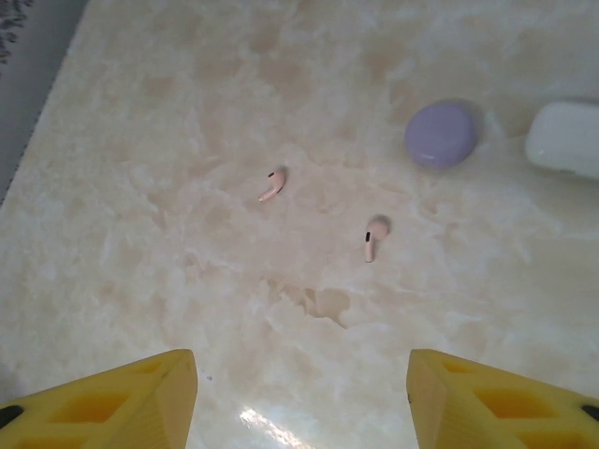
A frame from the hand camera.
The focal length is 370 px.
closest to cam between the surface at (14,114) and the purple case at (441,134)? purple case at (441,134)
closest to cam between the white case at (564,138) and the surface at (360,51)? white case at (564,138)
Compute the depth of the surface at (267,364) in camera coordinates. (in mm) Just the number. 305
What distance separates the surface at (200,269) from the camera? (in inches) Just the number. 13.9
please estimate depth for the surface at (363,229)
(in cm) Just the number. 29.5
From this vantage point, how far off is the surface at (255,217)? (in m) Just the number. 0.341
